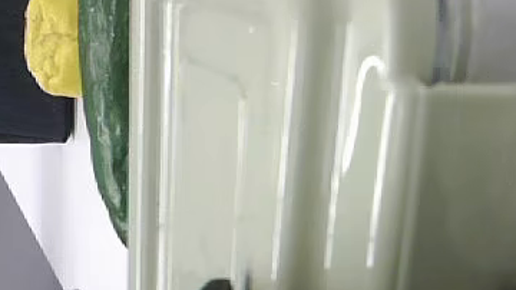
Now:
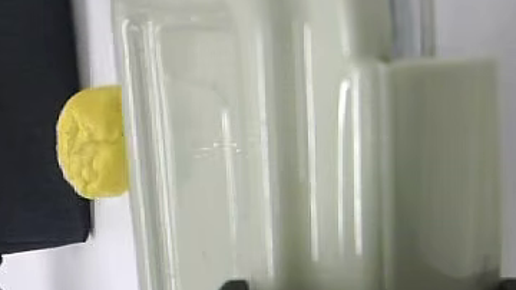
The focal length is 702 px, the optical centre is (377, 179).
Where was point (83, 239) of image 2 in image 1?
[64, 139]
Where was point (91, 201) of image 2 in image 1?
[73, 101]
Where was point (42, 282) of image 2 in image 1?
[33, 177]
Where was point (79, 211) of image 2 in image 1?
[60, 109]
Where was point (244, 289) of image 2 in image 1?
on the gripper
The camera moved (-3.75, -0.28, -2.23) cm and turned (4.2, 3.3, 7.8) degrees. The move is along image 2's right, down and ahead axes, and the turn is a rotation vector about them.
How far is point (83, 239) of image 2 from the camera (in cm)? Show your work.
In image 1: (64, 139)
Lens distortion: small
Without the rotation = (64, 139) rotated by (-4.2, -3.3, -7.8) degrees = (15, 237)
Shift in x = 15 - 83 = -68 px
Pixels from centre = 15 - 377 = -362 px
Depth = (focal length × move right - pixels from centre × move ahead) / shift = (702 × (-3.75) - (-362) × (-2.23)) / (-68) = (-2632.5 - 807.26) / (-68) = -3439.76 / (-68) = 50.6 cm
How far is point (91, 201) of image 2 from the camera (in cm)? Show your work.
In image 1: (73, 101)
Lens distortion: small
Without the rotation = (73, 101) rotated by (-4.2, -3.3, -7.8) degrees = (20, 197)
Shift in x = 20 - 91 = -71 px
Pixels from centre = 20 - 377 = -357 px
Depth = (focal length × move right - pixels from centre × move ahead) / shift = (702 × (-3.75) - (-357) × (-2.23)) / (-71) = (-2632.5 - 796.11) / (-71) = -3428.61 / (-71) = 48.3 cm
